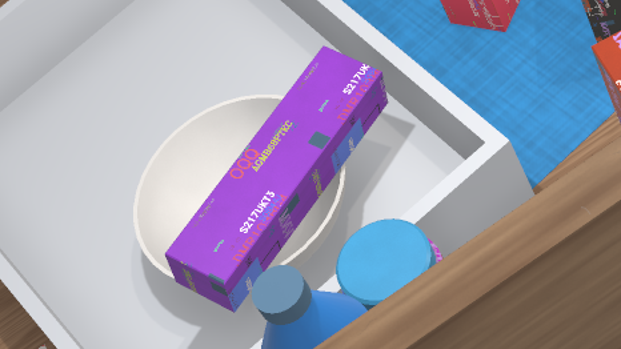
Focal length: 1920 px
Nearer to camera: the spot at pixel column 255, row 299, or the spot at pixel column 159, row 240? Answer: the spot at pixel column 255, row 299
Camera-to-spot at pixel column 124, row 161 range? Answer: 141 cm
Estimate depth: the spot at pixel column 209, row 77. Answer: 143 cm
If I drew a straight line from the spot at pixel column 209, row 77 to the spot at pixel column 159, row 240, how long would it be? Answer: 16 cm
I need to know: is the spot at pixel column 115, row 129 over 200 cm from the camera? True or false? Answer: false
